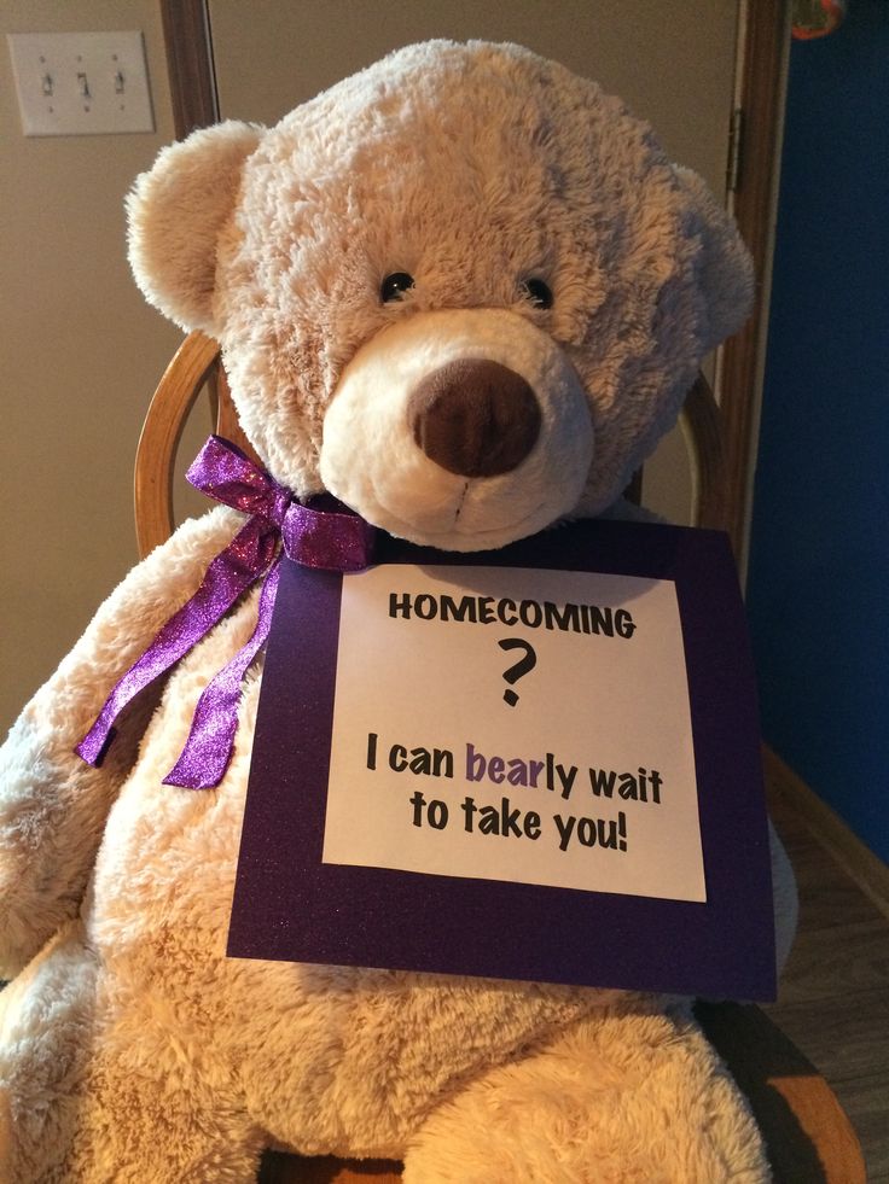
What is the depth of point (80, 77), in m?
1.071
